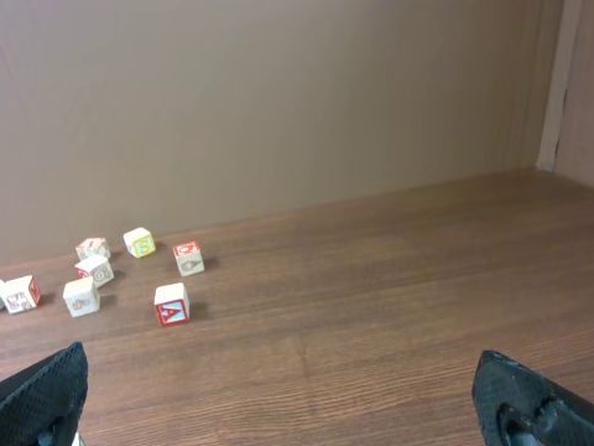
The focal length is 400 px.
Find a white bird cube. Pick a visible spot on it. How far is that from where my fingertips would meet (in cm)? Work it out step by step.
Where the fingertips would meet: at (280, 369), depth ≈ 9.5 cm
White bird cube: at (82, 295), depth ≈ 44.7 cm
Forward = object depth - fingertip depth = 44.7 - 9.5 = 35.2 cm
Right of the fingertips ≈ -22.2 cm
Down from the fingertips ≈ 4.8 cm
Total distance = √(forward² + right² + down²) = √(35.2² + (-22.2)² + 4.8²) = 41.9 cm
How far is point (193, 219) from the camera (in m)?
0.627
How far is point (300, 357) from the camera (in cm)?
35.5
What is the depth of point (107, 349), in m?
0.397
